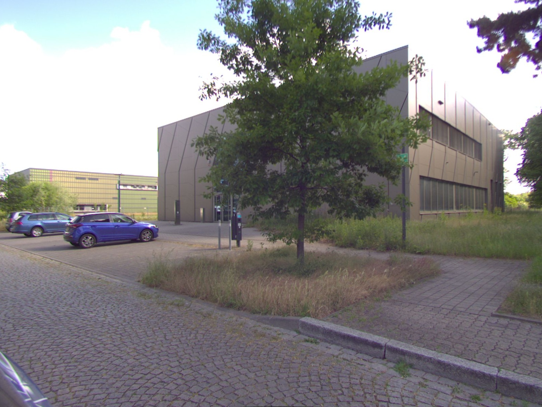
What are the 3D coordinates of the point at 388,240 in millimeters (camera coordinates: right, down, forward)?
(3998, 1212, 11325)

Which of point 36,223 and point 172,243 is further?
point 36,223

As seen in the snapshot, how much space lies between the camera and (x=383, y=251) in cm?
1105

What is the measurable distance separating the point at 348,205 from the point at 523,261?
526cm

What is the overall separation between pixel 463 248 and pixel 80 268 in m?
11.3

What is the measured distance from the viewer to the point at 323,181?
6.16 meters

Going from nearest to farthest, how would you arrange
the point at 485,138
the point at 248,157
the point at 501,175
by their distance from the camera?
the point at 248,157, the point at 485,138, the point at 501,175

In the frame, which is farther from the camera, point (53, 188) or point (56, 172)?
point (56, 172)

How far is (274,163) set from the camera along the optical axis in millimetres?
8473

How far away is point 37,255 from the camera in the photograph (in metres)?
13.3

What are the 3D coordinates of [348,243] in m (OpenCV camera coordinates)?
(2.88, 1.41, 12.44)

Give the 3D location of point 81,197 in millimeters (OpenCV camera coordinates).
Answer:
(-44583, -1483, 81043)

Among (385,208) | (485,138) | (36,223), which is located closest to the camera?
(385,208)

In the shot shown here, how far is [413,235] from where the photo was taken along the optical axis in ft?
41.4

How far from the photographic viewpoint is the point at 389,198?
798 centimetres

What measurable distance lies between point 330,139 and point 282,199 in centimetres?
170

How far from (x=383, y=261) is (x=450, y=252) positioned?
2883 mm

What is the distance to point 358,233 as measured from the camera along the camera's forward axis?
12.7m

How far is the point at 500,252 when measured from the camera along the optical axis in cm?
932

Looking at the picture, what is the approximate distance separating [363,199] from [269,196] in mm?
2845

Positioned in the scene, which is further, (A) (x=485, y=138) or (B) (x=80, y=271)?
(A) (x=485, y=138)

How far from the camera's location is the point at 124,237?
51.9 feet

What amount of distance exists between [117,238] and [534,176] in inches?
1971
